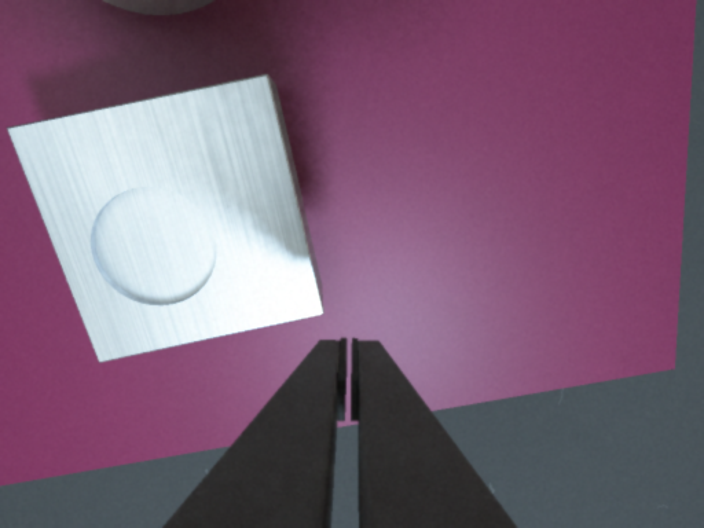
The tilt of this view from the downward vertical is 16 deg.
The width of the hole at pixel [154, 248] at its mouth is 3.6 centimeters.
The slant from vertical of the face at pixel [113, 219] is 90 deg.
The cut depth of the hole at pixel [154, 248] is 0.3 centimeters.
